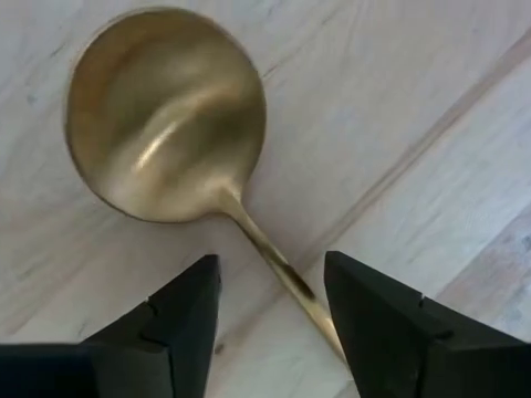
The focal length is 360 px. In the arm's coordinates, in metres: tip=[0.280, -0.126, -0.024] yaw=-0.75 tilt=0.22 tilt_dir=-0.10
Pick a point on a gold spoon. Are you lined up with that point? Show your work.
Gold spoon: pixel (164, 111)
Going straight down, the gripper lands at: (267, 264)
Offset right in the picture ≈ -0.029 m
Offset up in the picture ≈ 0.046 m
Picture right, in the arm's axes = (cos(yaw), sin(yaw)) = (cos(-0.75), sin(-0.75)) = (0.732, -0.682)
Picture up, in the arm's axes = (-sin(yaw), cos(yaw)) = (0.682, 0.732)
Move = offset right * picture right + offset up * picture up = -0.029 * (0.732, -0.682) + 0.046 * (0.682, 0.732) = (0.010, 0.053) m
New position = tip + move = (0.280, -0.126) + (0.010, 0.053) = (0.290, -0.073) m
Distance to move = sqrt(0.010^2 + 0.053^2) = 0.054 m
Lined up (within 0.02 m)? 0.054 >= 0.02, so no
